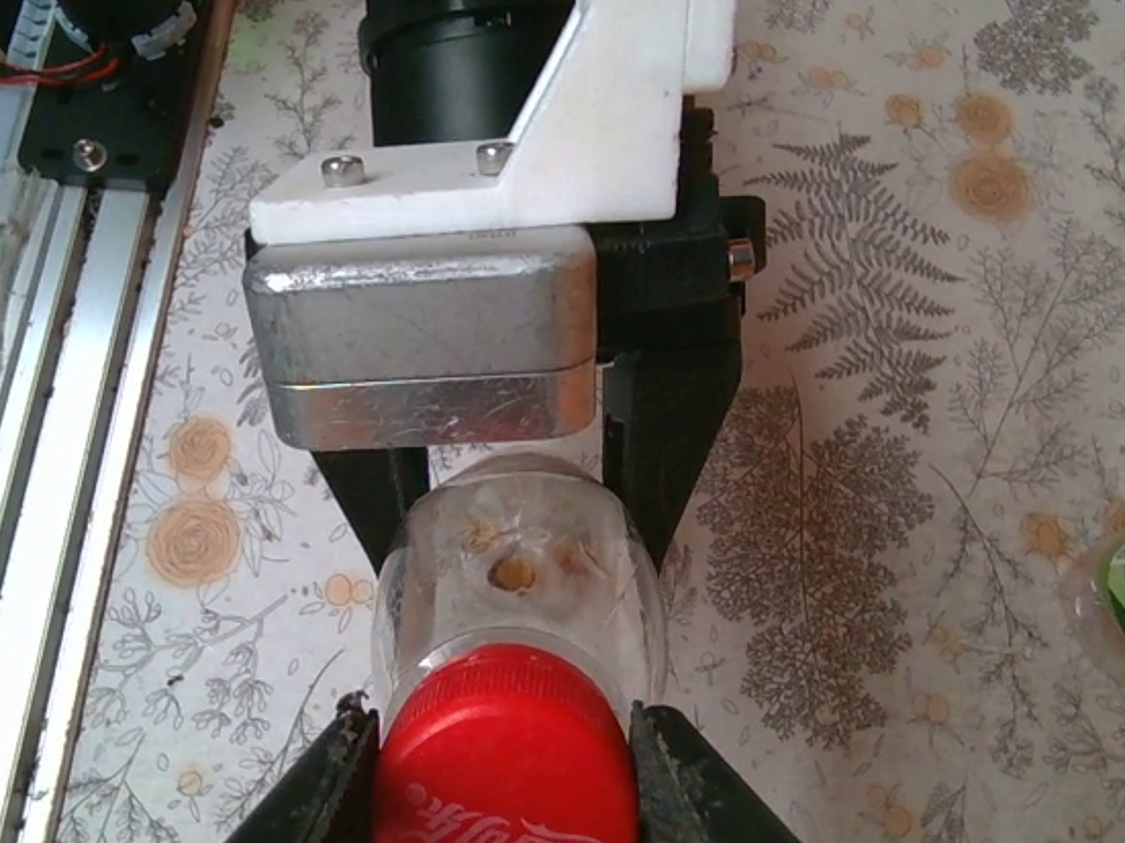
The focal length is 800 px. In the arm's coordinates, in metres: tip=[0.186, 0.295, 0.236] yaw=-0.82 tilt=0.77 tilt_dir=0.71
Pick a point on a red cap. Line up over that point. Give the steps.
Red cap: pixel (505, 813)
Spot straight below the gripper: (499, 749)
Offset right in the picture: about 0.000 m
Offset up in the picture: about -0.006 m
Picture right, in the arm's axes = (cos(yaw), sin(yaw)) = (cos(-0.82), sin(-0.82)) = (0.682, -0.731)
Picture up, in the arm's axes = (-sin(yaw), cos(yaw)) = (0.731, 0.682)
Move = offset right * picture right + offset up * picture up = 0.000 * (0.682, -0.731) + (-0.006) * (0.731, 0.682) = (-0.004, -0.004) m
Goal = tip + move = (0.186, 0.295) + (-0.004, -0.004) = (0.182, 0.291) m
Length of the move = sqrt((-0.004)^2 + (-0.004)^2) = 0.006 m
Lined up before the move (within 0.02 m)? 0.006 < 0.02, so yes
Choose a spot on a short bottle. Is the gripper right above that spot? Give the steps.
Short bottle: pixel (521, 578)
Spot straight below the gripper: (499, 749)
Offset right in the picture: about 0.004 m
Offset up in the picture: about 0.023 m
Picture right, in the arm's axes = (cos(yaw), sin(yaw)) = (cos(-0.82), sin(-0.82)) = (0.682, -0.731)
Picture up, in the arm's axes = (-sin(yaw), cos(yaw)) = (0.731, 0.682)
Move = offset right * picture right + offset up * picture up = 0.004 * (0.682, -0.731) + 0.023 * (0.731, 0.682) = (0.020, 0.013) m
Goal = tip + move = (0.186, 0.295) + (0.020, 0.013) = (0.206, 0.308) m
Length of the move = sqrt(0.020^2 + 0.013^2) = 0.024 m
Lined up (within 0.02 m)? 0.024 >= 0.02, so no
